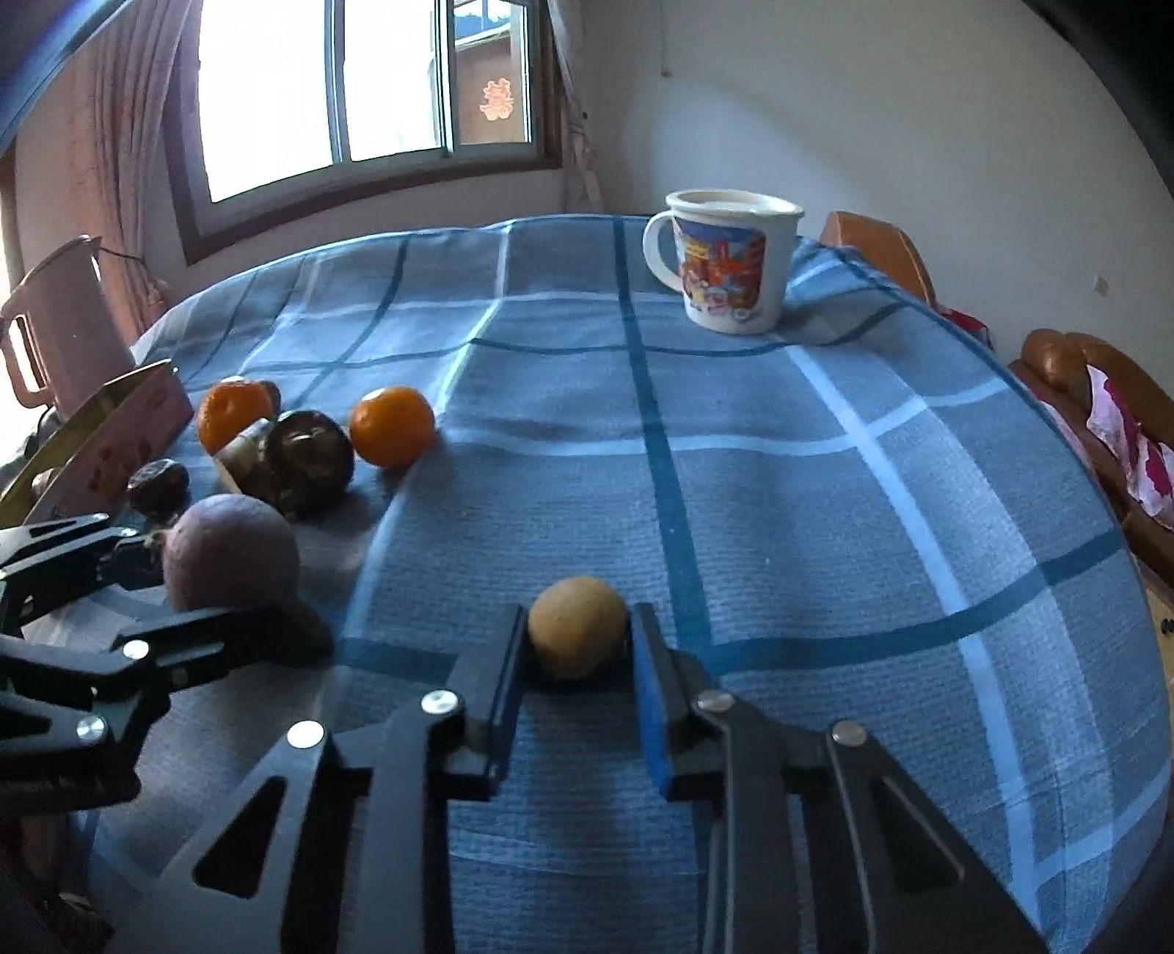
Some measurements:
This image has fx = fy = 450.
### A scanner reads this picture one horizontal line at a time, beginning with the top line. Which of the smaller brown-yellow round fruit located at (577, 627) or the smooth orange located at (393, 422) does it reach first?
the smooth orange

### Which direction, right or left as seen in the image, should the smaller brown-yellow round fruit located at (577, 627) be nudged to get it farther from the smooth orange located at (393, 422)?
right

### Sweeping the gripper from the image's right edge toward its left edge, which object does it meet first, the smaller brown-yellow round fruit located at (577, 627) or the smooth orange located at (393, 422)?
the smaller brown-yellow round fruit

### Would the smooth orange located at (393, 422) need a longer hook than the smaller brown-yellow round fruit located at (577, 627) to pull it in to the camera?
yes

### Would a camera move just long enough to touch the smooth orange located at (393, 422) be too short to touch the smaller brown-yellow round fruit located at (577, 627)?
no

